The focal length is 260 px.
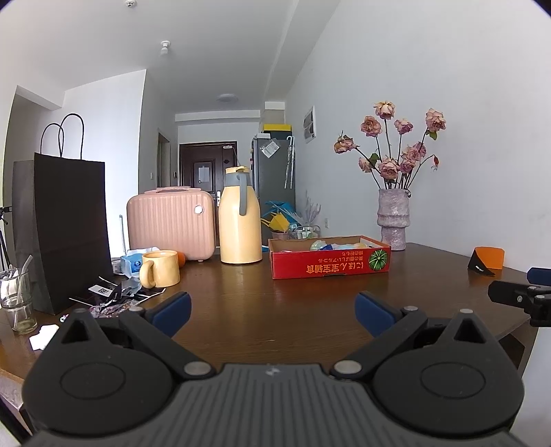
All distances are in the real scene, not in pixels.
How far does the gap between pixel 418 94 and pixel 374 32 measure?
0.61 metres

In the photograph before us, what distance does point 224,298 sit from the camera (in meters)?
0.52

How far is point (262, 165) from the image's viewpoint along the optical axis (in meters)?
3.44

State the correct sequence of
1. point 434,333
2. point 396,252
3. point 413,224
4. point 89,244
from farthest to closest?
point 413,224, point 396,252, point 89,244, point 434,333

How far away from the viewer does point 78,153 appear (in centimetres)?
249.8

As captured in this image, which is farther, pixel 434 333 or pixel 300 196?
pixel 300 196

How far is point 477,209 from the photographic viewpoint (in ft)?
2.30

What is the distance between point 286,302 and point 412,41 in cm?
126.2

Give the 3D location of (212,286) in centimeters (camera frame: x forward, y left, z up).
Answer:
(60.5, 15.0, -13.9)

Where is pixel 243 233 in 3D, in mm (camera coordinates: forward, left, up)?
(803, 95, -14)

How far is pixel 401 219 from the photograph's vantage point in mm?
902

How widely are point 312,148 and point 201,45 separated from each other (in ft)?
5.71

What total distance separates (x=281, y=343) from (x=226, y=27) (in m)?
2.75

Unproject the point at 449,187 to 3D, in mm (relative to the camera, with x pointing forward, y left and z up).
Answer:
(837, -692, 165)

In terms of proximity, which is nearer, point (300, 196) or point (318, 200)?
point (318, 200)

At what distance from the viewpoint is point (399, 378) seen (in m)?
0.05

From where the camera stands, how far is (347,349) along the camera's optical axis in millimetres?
316

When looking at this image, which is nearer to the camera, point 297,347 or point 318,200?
point 297,347

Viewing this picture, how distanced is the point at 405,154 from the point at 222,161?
15.162 ft

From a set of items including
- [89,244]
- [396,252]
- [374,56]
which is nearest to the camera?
[89,244]

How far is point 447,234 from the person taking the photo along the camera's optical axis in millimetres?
870

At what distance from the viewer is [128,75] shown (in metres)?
2.50

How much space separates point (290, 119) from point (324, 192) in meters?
1.78
